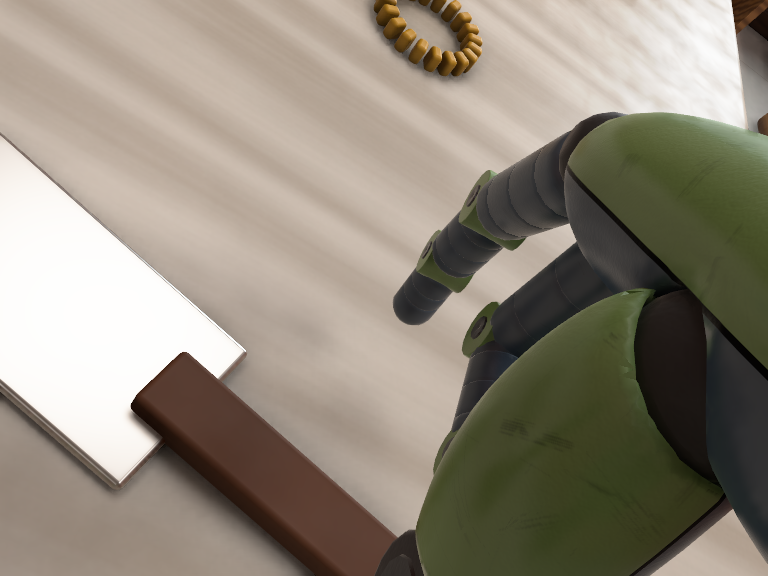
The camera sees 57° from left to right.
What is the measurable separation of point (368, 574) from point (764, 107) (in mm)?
3105

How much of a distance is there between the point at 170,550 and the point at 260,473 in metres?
0.031

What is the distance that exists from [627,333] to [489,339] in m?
0.095

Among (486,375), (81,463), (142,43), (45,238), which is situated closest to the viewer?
(486,375)

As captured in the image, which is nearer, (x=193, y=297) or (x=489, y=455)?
(x=489, y=455)

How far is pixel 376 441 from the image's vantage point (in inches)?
9.63

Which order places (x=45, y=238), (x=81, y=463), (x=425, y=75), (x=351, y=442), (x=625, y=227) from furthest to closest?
(x=425, y=75)
(x=351, y=442)
(x=45, y=238)
(x=81, y=463)
(x=625, y=227)

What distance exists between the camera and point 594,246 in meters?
0.104

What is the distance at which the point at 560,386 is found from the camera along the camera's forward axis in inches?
3.24

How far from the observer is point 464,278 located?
20.8 cm

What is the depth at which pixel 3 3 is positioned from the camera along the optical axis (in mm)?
257

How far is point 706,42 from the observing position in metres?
0.587

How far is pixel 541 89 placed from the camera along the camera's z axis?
417 mm

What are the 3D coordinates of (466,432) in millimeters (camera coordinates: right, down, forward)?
(11, 19, 94)

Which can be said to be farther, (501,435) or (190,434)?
(190,434)

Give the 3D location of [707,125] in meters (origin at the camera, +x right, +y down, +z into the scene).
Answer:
(0.046, -0.023, 0.101)

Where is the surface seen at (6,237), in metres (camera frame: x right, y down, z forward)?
(-0.112, -0.015, 0.211)

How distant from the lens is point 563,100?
423mm

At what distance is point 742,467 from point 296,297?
20.3 cm

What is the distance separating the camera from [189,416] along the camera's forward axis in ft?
0.669

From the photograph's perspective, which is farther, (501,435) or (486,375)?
(486,375)

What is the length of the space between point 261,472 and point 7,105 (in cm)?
14.9

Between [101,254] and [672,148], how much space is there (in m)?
0.180
